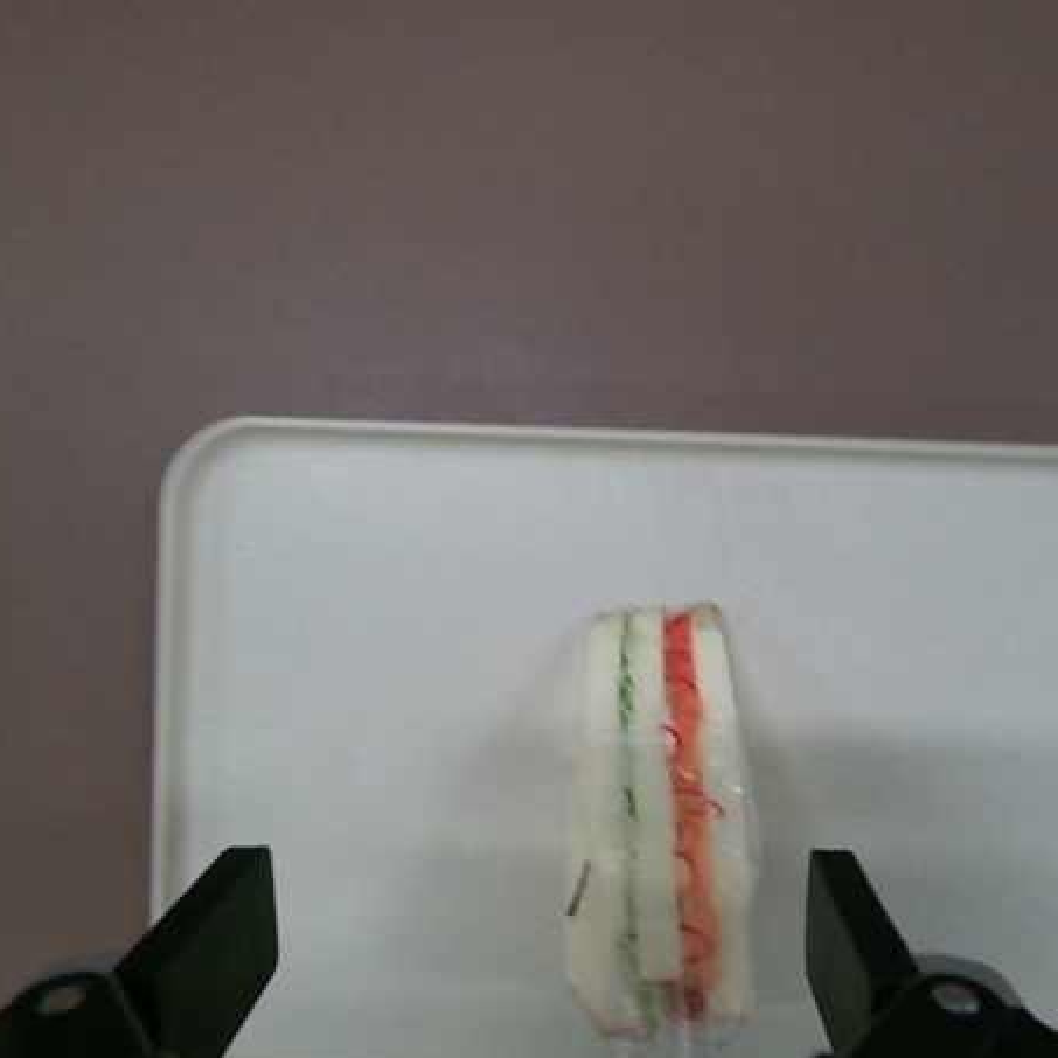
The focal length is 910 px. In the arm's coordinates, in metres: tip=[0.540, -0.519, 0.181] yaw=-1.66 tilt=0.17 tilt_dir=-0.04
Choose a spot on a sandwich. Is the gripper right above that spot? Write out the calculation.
Sandwich: at (669, 820)
Where the gripper would land: (583, 722)
Offset right in the picture ≈ 0.029 m
Offset up in the picture ≈ -0.030 m
Picture right, in the arm's axes = (cos(yaw), sin(yaw)) = (cos(-1.66), sin(-1.66)) = (-0.089, -0.996)
Picture up, in the arm's axes = (-sin(yaw), cos(yaw)) = (0.996, -0.089)
Move = offset right · picture right + offset up · picture up = 0.029 · (-0.089, -0.996) + (-0.030) · (0.996, -0.089) = (-0.032, -0.026) m
Goal = tip + move = (0.540, -0.519) + (-0.032, -0.026) = (0.508, -0.545) m
Distance to move = √((-0.032)² + (-0.026)²) = 0.041 m
Lined up (within 0.02 m)? 0.041 ≥ 0.02, so no
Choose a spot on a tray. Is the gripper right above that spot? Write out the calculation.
Tray: at (374, 655)
Where the gripper would land: (583, 722)
Offset right in the picture ≈ -0.080 m
Offset up in the picture ≈ 0.023 m
Picture right, in the arm's axes = (cos(yaw), sin(yaw)) = (cos(-1.66), sin(-1.66)) = (-0.089, -0.996)
Picture up, in the arm's axes = (-sin(yaw), cos(yaw)) = (0.996, -0.089)
Move = offset right · picture right + offset up · picture up = -0.080 · (-0.089, -0.996) + 0.023 · (0.996, -0.089) = (0.030, 0.078) m
Goal = tip + move = (0.540, -0.519) + (0.030, 0.078) = (0.570, -0.441) m
Distance to move = √(0.030² + 0.078²) = 0.084 m
Lined up (within 0.02 m)? 0.084 ≥ 0.02, so no
